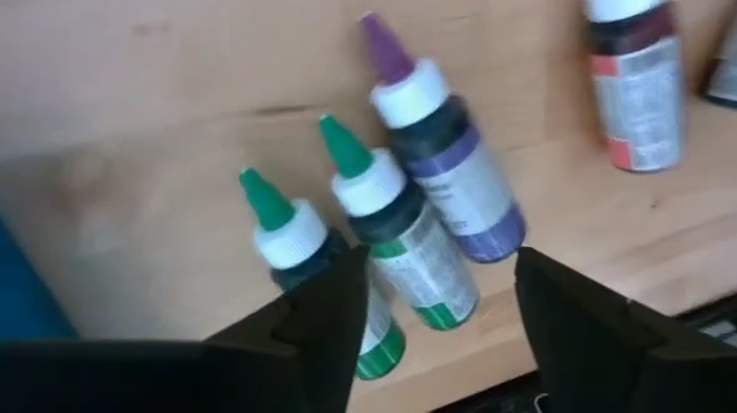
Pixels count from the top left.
Query: In a y-up frame laid over the photo, is the y component of the offset vector from the red-capped bottle @ (637, 76) toward the purple-tipped bottle @ (444, 164) positive or negative?
Result: negative
Query: Filling the blank in 'the red-capped bottle @ (637, 76) is to the ___ of the purple-tipped bottle @ (444, 164)', which word makes it true, right or left?
Result: right
Query: Looking at a see-through print of this image from the printed side, is the purple-tipped bottle @ (444, 164) to the left or right of the red-capped bottle @ (637, 76)?
Result: left
